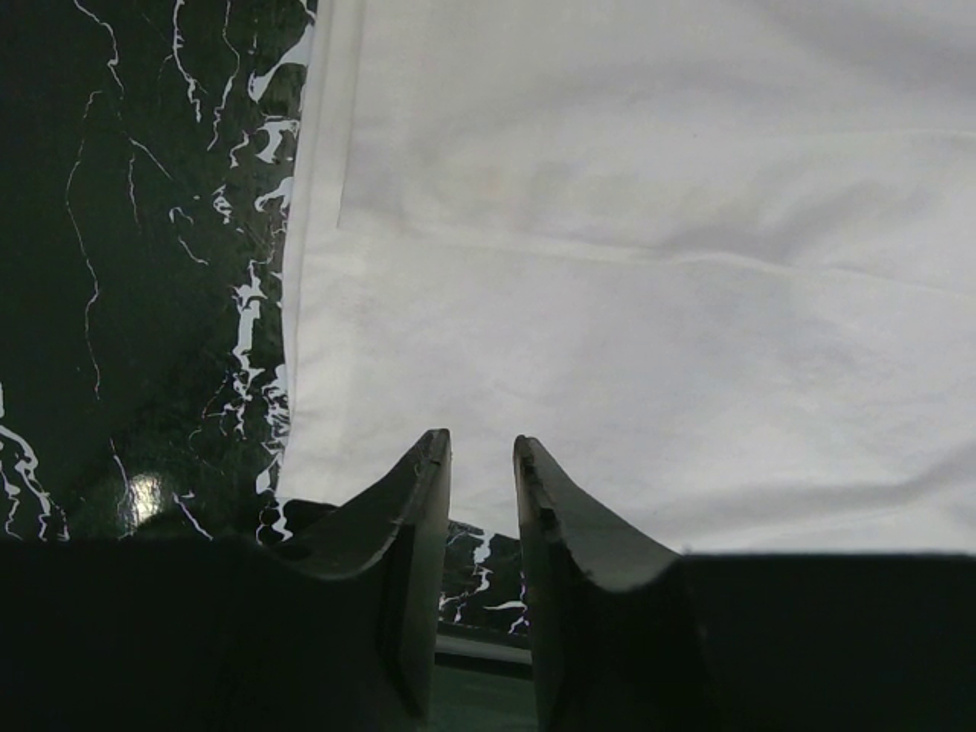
How far do the arm's fingertips sit from the white cloth at [641, 275]? Tell me briefly. -> 10.8 centimetres, roughly.
